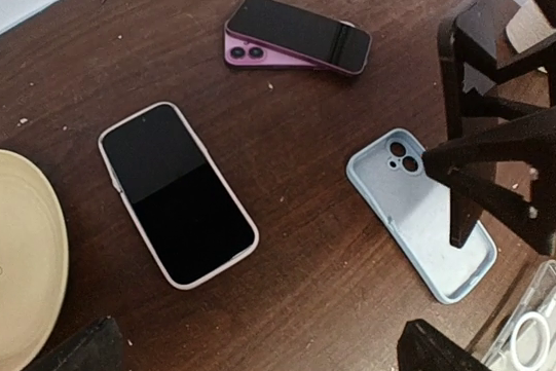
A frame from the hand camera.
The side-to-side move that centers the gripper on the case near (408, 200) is 126 mm to the right.
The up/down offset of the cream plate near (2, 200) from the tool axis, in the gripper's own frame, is 45 mm down.
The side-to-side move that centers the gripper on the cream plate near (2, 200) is 228 mm to the left.
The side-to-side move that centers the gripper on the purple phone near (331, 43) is 72 mm to the right.
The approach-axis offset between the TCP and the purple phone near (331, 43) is 293 mm.
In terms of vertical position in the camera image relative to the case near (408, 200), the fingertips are further down.
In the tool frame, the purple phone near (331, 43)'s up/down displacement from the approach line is 62 mm up.
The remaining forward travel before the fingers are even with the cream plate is 149 mm.
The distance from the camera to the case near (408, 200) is 274 mm.
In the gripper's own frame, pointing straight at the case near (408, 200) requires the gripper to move down.
